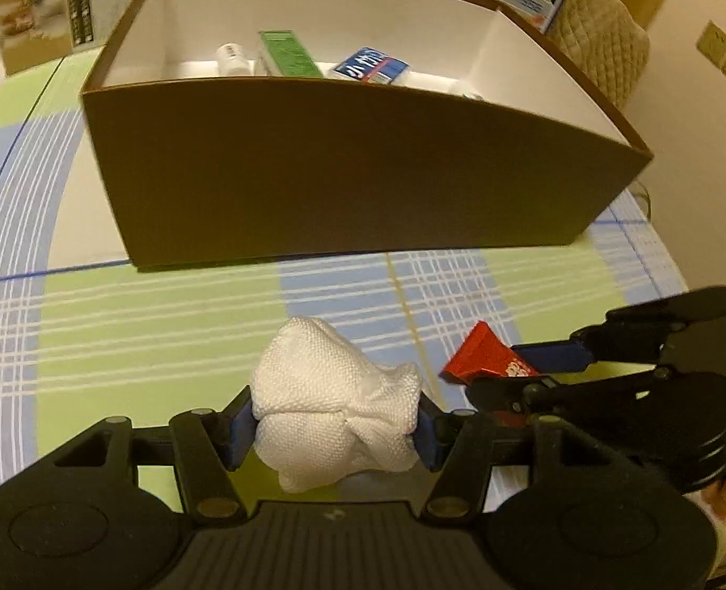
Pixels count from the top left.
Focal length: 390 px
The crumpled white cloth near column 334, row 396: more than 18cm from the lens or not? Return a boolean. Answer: false
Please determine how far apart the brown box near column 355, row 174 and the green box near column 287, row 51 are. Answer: about 15.2cm
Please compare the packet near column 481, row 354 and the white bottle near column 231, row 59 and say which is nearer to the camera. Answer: the packet
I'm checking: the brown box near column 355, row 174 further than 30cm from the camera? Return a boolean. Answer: false
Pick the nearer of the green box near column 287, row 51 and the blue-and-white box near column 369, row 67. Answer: the green box
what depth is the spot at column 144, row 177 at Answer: about 14.4cm
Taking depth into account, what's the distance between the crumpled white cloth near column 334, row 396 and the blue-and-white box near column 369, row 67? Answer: about 29.9cm
